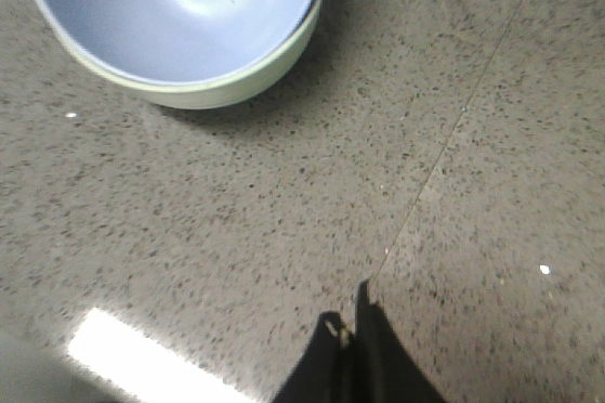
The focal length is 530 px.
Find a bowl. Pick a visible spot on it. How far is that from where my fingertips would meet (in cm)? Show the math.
Where the fingertips would meet: pixel (356, 351), depth ~ 11.7 cm
Bowl: pixel (191, 33), depth ~ 29.3 cm
Ahead = object depth - fingertip depth = 29.3 - 11.7 = 17.6 cm
Right of the fingertips ~ -8.6 cm
Down from the fingertips ~ -12.6 cm
Straight-line distance = sqrt(ahead**2 + right**2 + down**2) = sqrt(17.6**2 + (-8.6)**2 + (-12.6)**2) = 23.3 cm
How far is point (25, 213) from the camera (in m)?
0.277
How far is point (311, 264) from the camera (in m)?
0.267
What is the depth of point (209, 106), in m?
0.258
